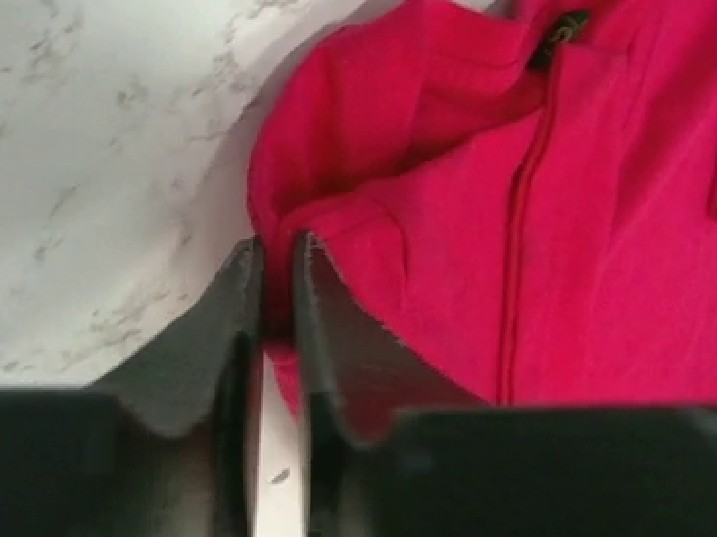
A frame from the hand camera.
Tell me: left or right, which way does the cloth at column 569, row 230 have to move in this photo to be in line with the gripper?
left

Could you check whether the gripper is right or left of the small dark label at column 569, row 28 in this image?
left

Considering only the image's vertical axis, to reach the small dark label at column 569, row 28, which way does the cloth at column 569, row 230 need to move?
up

